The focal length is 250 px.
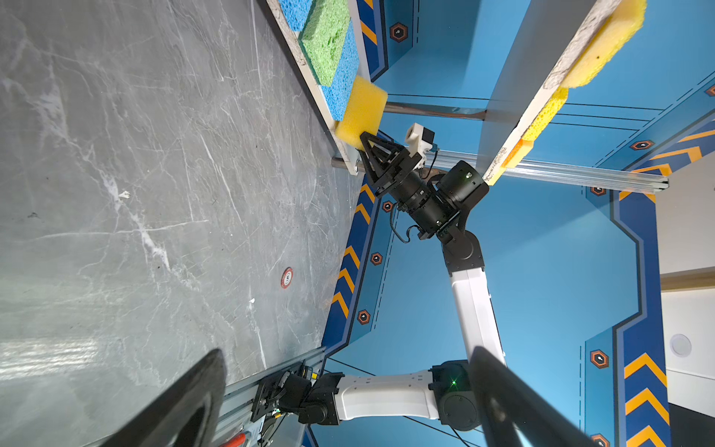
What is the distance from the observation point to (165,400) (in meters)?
0.068

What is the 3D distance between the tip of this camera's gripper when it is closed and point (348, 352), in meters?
0.840

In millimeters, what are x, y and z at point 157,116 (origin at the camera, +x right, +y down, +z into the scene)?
(-171, -86, 225)

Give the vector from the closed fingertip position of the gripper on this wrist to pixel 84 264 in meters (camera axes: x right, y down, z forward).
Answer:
(-0.203, -0.018, 0.100)

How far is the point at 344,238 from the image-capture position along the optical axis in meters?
0.857

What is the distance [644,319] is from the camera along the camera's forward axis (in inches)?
27.90

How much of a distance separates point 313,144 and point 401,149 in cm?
18.6

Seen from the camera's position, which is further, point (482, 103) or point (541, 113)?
point (482, 103)

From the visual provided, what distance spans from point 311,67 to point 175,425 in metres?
0.350

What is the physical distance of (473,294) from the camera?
415 millimetres

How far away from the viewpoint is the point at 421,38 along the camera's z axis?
1.964ft

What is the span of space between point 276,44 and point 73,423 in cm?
43.6

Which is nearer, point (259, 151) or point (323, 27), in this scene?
point (323, 27)

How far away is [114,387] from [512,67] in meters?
0.628

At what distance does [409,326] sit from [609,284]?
0.603 m

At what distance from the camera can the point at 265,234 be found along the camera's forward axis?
0.413m

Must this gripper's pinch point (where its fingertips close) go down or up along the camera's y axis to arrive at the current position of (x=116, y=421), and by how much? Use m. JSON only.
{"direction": "down", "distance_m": 0.129}

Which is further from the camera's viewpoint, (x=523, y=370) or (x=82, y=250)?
(x=523, y=370)

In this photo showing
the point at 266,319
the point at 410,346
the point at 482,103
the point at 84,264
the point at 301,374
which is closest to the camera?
the point at 84,264

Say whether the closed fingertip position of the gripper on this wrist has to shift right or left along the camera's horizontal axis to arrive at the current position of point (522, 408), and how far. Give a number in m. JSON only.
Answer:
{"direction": "right", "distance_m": 0.048}

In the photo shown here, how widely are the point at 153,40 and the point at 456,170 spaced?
41.3 cm

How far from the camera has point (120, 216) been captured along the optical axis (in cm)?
21.1

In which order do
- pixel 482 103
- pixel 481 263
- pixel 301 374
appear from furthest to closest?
pixel 482 103 > pixel 301 374 > pixel 481 263

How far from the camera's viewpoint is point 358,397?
482mm

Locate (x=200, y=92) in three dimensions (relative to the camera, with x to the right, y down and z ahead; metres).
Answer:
(-0.153, -0.123, 0.260)

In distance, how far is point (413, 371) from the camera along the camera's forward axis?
0.794 metres

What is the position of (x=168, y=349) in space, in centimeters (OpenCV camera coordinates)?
(-20.0, 13.5, 27.8)
